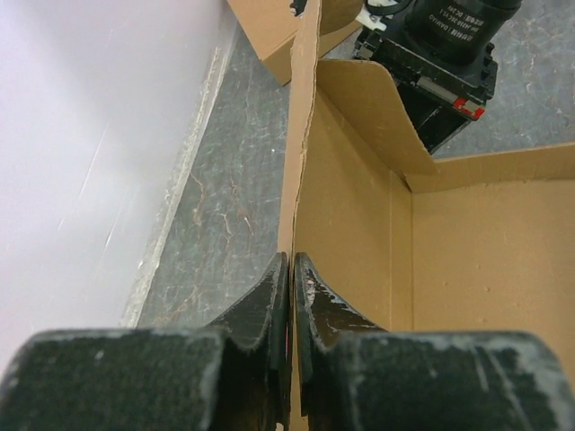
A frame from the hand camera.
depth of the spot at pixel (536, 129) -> 36.3 cm
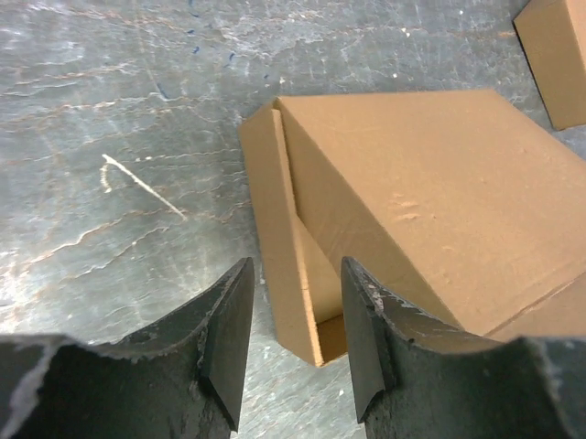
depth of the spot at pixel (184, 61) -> 26.2 cm
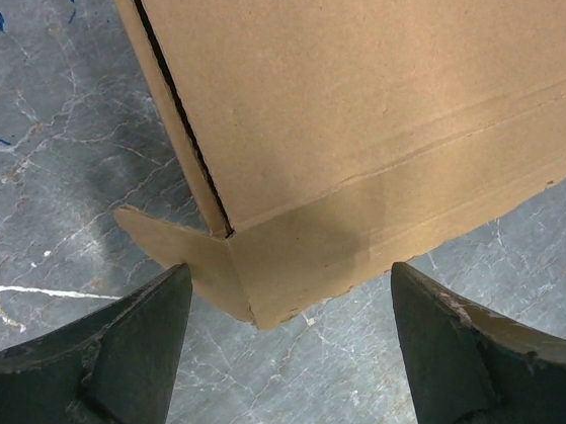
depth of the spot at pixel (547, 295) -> 25.9 cm
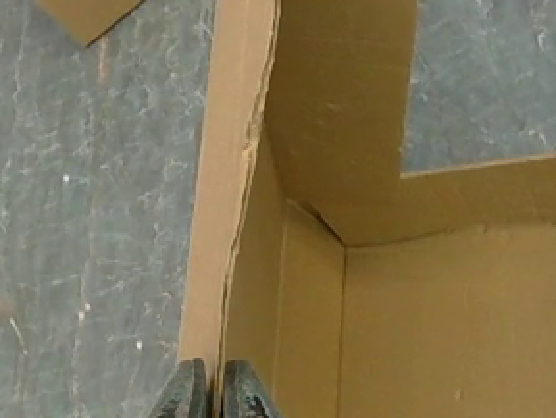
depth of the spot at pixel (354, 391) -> 38.3 cm
